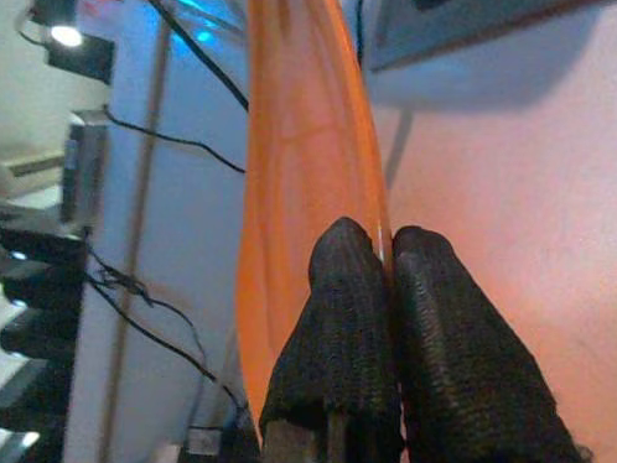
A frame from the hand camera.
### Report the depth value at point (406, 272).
77mm.

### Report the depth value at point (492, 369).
60mm.

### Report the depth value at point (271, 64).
218mm.

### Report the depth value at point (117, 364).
601mm.

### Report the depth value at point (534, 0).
166mm.

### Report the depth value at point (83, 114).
486mm.

